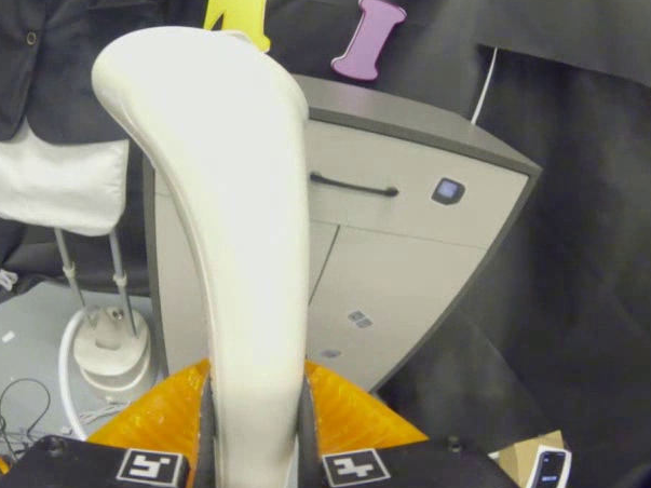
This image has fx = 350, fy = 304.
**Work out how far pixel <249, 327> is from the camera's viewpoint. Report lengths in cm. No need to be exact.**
The depth is 11 cm.

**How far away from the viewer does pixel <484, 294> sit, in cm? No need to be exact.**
The camera is 94 cm from pixel <484, 294>.

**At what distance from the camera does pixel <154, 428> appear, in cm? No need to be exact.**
About 8 cm.

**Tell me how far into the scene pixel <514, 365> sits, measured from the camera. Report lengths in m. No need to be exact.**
Looks like 0.78 m.

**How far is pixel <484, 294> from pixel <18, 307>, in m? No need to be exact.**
My estimate is 1.63 m.

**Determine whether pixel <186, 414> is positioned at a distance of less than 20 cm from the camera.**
Yep

